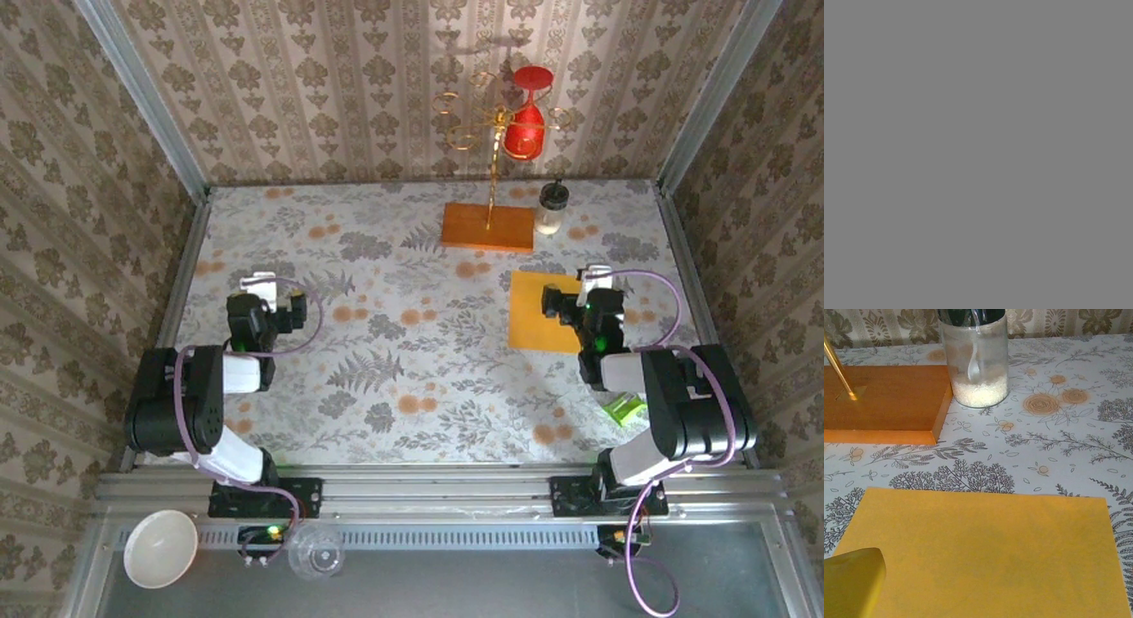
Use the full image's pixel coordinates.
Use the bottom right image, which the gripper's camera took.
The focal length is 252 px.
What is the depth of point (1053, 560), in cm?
16.7
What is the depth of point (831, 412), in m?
0.251
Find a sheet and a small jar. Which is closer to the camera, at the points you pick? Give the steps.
Sheet: at (986, 553), depth ≈ 17.2 cm
Small jar: at (973, 361), depth ≈ 23.9 cm
Compare the depths: 17.2 < 23.9
Answer: sheet
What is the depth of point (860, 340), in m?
0.402
